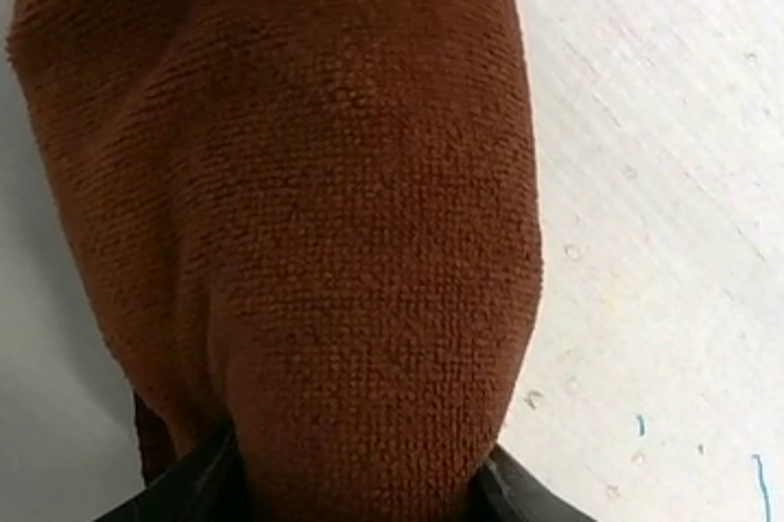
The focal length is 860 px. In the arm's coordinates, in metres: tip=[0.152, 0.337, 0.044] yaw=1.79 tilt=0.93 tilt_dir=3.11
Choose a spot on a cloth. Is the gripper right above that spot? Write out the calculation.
Cloth: pixel (269, 66)
Where the gripper would land: (350, 446)
Gap right in the image ≈ -0.020 m
Gap up in the image ≈ 0.056 m
Image right, in the arm's axes = (cos(yaw), sin(yaw)) = (cos(1.79), sin(1.79)) = (-0.217, 0.976)
Image up, in the arm's axes = (-sin(yaw), cos(yaw)) = (-0.976, -0.217)
Move = gap right × image right + gap up × image up = -0.020 × (-0.217, 0.976) + 0.056 × (-0.976, -0.217) = (-0.050, -0.032) m
Goal = tip + move = (0.152, 0.337) + (-0.050, -0.032) = (0.102, 0.305) m
Distance to move = √((-0.050)² + (-0.032)²) = 0.059 m
Lined up (within 0.02 m)? 0.059 ≥ 0.02, so no
